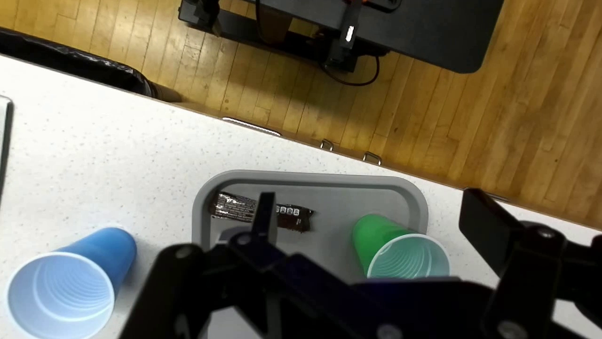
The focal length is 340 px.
What's the distance from my viewpoint to the tray at (324, 197) in inches? Reply in plain English.
Roughly 17.7 inches from the viewpoint.
I'm trying to tell which is farther from the camera, point (349, 281) or the blue cup at (107, 249). Reply in plain English.
Point (349, 281) is the farther one.
Point (504, 18) closer than point (9, 42)? (yes/no)
no
Which one is closer up, point (39, 213) or point (229, 82)? Reply in plain English.
Should be point (39, 213).
Kindly provide the distance between the tray at (324, 197) and the blue cup at (107, 249). (Unit: inches) Reply in plain English.
Roughly 9.9 inches.
Please determine how far apart point (320, 64) and point (504, 18) are. (Unit: inches) Reply in plain English.
About 30.3 inches.
Which of the two, point (320, 64) or point (427, 270), is further from the camera? Reply in plain English.
It would be point (320, 64).
how far is it point (427, 270) to point (9, 42)
(Unit: inches) Reply in plain English.
Somewhere around 32.8 inches.
